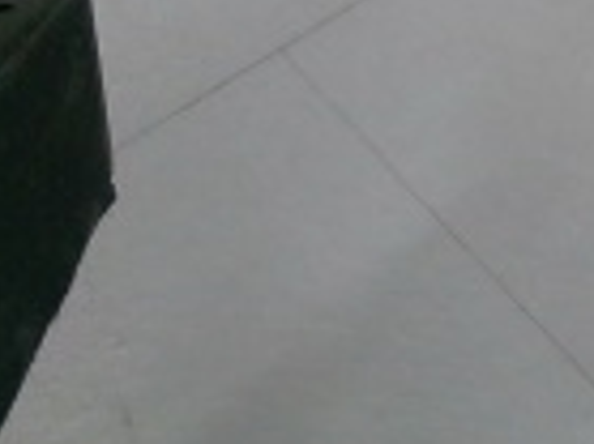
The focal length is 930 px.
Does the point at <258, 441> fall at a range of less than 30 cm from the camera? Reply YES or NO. YES
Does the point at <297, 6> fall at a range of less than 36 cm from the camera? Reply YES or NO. YES
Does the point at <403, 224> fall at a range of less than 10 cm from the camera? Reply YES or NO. NO
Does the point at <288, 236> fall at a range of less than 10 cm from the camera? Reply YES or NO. NO
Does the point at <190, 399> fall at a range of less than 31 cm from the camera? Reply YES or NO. YES
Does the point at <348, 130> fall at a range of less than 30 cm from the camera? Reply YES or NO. YES
